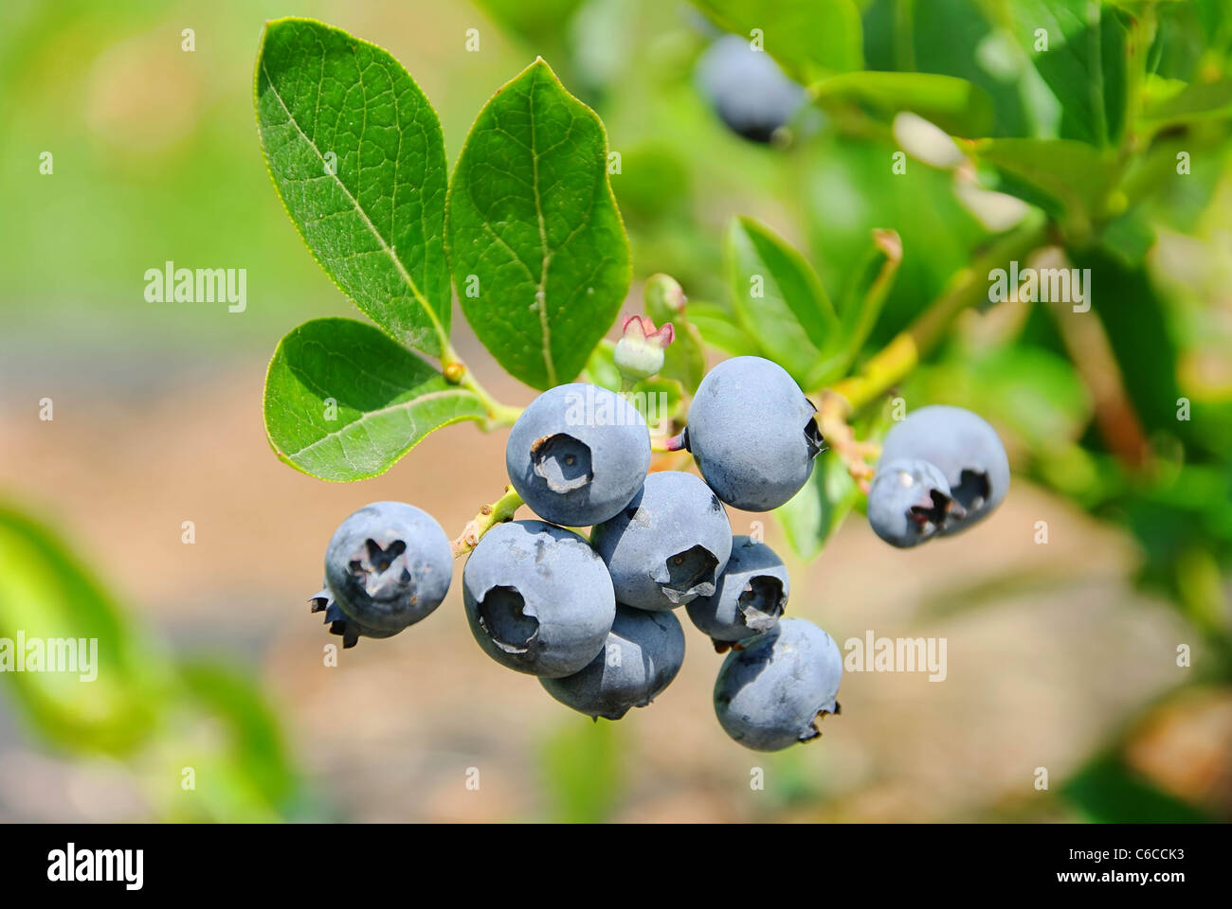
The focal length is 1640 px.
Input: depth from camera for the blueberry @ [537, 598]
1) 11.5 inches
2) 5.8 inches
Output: 2) 5.8 inches
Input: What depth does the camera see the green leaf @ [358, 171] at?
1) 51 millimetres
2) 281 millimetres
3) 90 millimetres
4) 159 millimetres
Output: 4) 159 millimetres
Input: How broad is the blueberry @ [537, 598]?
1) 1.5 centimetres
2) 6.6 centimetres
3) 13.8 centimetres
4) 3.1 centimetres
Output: 1) 1.5 centimetres
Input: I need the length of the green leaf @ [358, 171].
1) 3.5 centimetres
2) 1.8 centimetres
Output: 1) 3.5 centimetres
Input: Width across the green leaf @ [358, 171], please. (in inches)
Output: 0.6 inches.
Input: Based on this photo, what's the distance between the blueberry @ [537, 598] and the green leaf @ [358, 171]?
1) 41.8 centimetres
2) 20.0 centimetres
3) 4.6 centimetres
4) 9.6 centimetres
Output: 3) 4.6 centimetres
